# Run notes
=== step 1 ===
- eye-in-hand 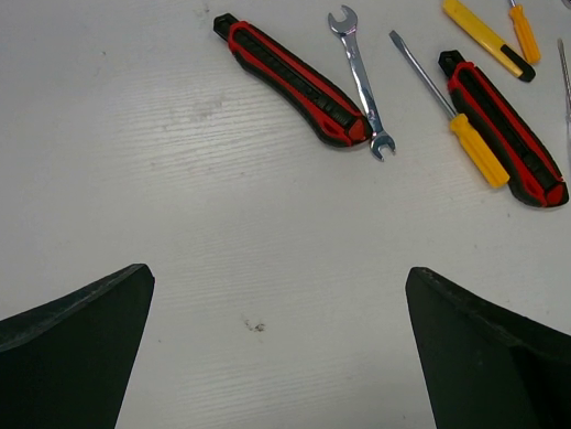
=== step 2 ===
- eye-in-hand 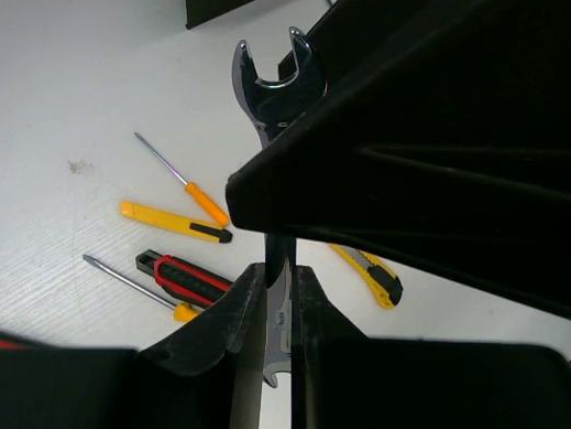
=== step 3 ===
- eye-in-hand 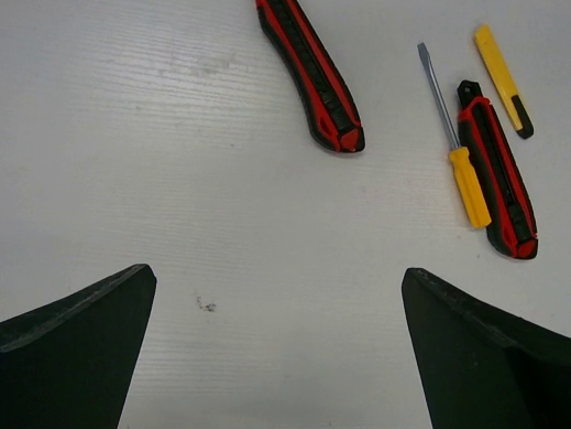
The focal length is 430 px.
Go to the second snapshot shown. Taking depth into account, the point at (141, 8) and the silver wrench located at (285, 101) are 37.9 cm apart.
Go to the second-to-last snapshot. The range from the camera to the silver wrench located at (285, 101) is 12.1 cm.
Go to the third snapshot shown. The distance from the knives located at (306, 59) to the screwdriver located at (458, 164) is 14.9 cm.
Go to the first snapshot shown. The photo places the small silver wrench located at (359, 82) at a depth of 36.7 cm.
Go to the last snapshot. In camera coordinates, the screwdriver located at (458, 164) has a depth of 35.2 cm.
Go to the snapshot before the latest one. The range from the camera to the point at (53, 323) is 35.7 cm.
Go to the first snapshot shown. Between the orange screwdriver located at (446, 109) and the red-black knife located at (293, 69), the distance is 13.5 cm.
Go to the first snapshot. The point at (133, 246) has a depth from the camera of 36.3 cm.
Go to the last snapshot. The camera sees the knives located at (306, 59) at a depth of 32.9 cm.
